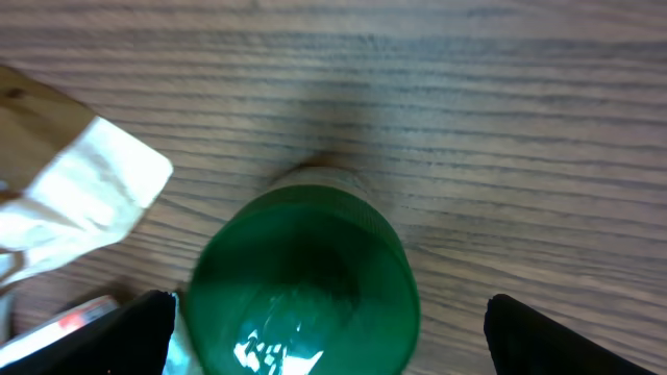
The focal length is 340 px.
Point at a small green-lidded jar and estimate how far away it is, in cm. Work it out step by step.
Location: (302, 302)
Edges: (194, 271), (410, 271)
Span in pixels = 410 - 194 = 216 px
Physical span: about 5.8 cm
Depth = focal length * physical span / span in pixels = 340 * 5.8 / 216 = 9.1 cm
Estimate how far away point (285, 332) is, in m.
0.089
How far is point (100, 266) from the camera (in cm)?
18.5
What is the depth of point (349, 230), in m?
0.087
